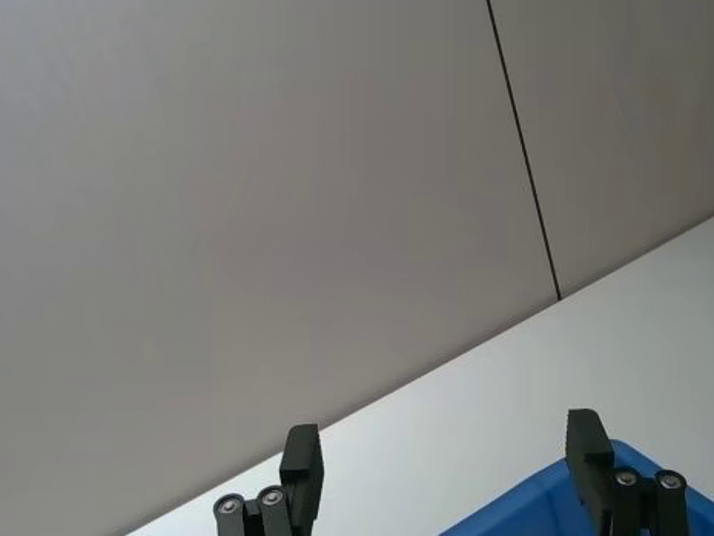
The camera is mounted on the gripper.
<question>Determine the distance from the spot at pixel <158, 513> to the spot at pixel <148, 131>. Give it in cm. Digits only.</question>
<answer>31.5</answer>
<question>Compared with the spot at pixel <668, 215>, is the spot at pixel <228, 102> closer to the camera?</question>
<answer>Yes</answer>
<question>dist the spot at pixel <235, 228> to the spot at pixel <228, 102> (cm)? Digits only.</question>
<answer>10.1</answer>
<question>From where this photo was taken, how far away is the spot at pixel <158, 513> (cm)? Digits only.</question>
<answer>53.2</answer>
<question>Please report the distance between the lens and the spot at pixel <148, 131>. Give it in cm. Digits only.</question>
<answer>46.8</answer>
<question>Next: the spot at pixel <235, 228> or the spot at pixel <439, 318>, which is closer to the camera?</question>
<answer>spot at pixel <235, 228></answer>
